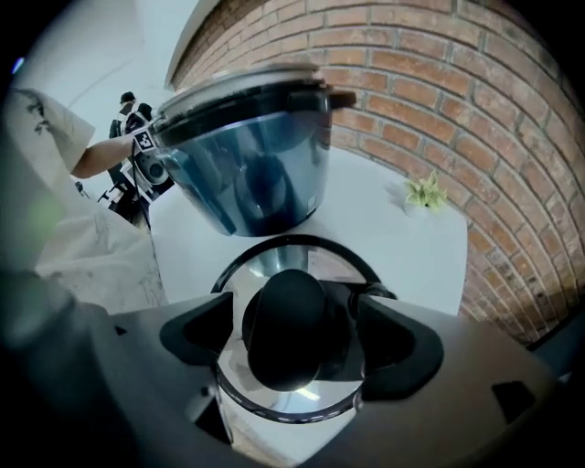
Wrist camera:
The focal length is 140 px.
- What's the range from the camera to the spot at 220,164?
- 11.2 centimetres.
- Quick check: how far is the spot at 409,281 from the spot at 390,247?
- 6.4 centimetres.
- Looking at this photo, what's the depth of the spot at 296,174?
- 15.5 centimetres.
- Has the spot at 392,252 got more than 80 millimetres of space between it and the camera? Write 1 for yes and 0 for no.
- 1
